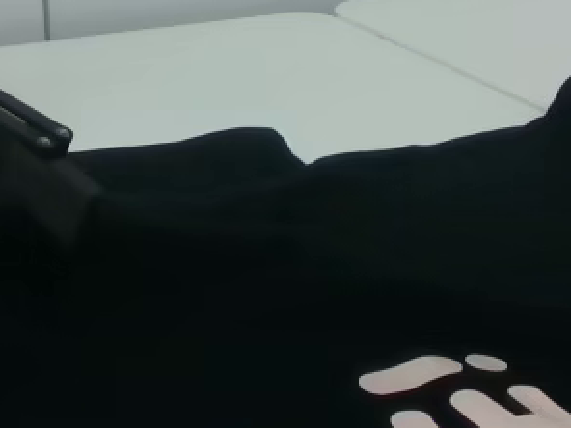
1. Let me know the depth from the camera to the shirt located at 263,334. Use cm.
41.2 centimetres
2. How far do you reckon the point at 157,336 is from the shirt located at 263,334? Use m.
0.037 metres
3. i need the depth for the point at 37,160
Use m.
0.360 metres
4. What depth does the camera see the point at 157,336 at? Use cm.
40.8 centimetres
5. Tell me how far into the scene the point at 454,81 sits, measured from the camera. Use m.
0.691 metres
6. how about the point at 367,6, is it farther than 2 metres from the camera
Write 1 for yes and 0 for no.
0
